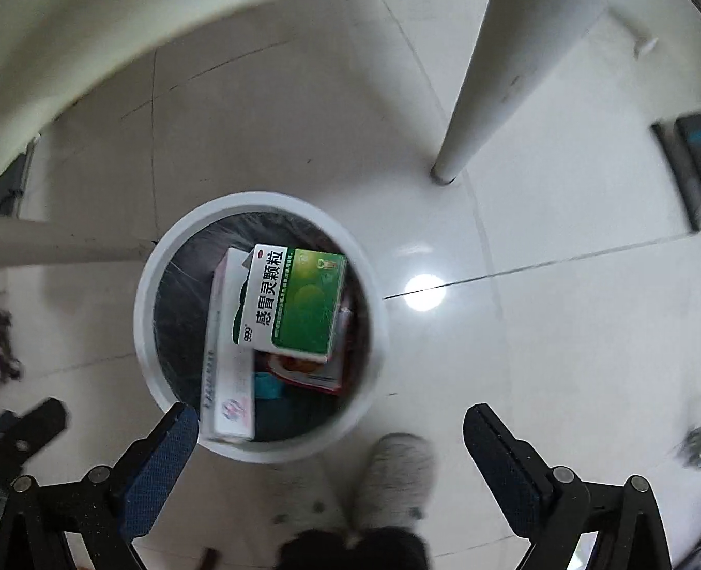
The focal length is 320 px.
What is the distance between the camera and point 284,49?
0.469 m

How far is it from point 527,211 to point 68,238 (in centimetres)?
89.9

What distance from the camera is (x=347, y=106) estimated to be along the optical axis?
18.04 inches

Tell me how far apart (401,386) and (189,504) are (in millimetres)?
474

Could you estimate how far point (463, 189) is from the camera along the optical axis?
17.49 inches

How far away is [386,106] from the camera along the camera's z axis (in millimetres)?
454

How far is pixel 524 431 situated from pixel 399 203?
41.4 cm

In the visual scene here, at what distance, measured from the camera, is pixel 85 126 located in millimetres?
500

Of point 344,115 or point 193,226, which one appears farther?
point 344,115

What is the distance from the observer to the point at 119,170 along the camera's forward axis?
48.6 cm

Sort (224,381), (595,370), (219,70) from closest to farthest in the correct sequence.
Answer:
1. (224,381)
2. (595,370)
3. (219,70)

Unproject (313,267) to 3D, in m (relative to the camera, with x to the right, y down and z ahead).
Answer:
(-0.033, -0.016, 0.276)

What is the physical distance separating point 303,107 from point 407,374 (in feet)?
1.479

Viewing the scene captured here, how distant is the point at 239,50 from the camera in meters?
0.473

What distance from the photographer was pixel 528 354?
428mm

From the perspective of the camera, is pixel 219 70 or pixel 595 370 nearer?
pixel 595 370

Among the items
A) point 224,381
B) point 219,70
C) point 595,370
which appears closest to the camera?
point 224,381

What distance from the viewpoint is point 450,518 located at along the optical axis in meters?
0.424

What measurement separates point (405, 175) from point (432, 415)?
0.361 m

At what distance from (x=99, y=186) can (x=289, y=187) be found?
0.431m

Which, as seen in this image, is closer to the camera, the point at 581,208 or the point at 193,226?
the point at 193,226

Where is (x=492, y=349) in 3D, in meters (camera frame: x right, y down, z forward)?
(0.212, 0.092, 0.432)

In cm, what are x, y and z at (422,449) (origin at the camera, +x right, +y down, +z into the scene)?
(11.4, 24.7, 43.0)
